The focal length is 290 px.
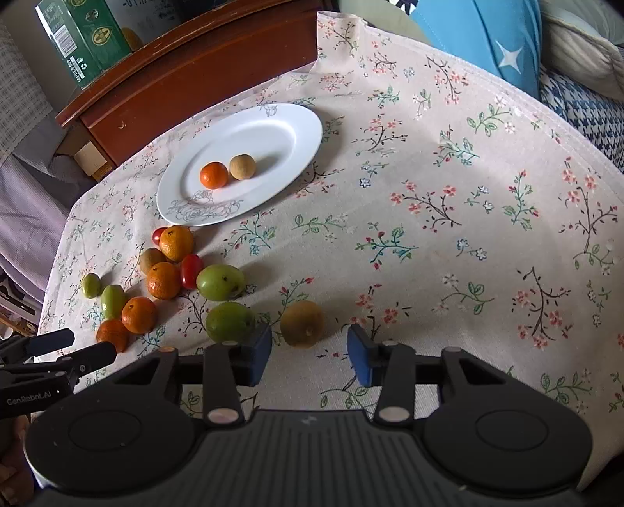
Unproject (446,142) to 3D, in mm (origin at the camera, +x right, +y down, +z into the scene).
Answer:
(132, -115, 237)

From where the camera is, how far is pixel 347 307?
0.603 ft

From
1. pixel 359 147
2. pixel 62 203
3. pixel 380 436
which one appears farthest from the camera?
pixel 62 203

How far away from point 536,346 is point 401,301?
95 millimetres

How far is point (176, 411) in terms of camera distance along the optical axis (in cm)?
5.4

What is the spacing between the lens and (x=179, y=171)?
32.7 cm

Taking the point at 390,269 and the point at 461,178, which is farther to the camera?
the point at 461,178

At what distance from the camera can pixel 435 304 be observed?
167 millimetres

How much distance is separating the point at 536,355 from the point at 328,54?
444 millimetres

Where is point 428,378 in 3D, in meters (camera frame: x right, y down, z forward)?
(0.040, 0.039, 0.085)

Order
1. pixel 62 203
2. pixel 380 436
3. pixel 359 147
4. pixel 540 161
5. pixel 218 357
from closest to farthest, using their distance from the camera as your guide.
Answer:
pixel 380 436
pixel 218 357
pixel 540 161
pixel 359 147
pixel 62 203

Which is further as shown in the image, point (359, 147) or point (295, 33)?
point (295, 33)

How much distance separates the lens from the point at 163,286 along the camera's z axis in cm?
21.8

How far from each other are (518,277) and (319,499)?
0.186 meters

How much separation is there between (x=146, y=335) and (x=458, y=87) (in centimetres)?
33.9

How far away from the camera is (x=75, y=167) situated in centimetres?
48.7

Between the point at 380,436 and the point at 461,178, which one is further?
the point at 461,178

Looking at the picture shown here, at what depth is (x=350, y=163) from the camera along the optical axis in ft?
0.839

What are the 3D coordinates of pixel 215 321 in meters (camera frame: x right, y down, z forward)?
(-0.059, 0.038, 0.178)

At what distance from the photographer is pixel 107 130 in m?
0.367

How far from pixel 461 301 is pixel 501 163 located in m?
0.129

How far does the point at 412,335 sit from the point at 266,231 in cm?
14.4

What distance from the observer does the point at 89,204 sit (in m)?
0.404
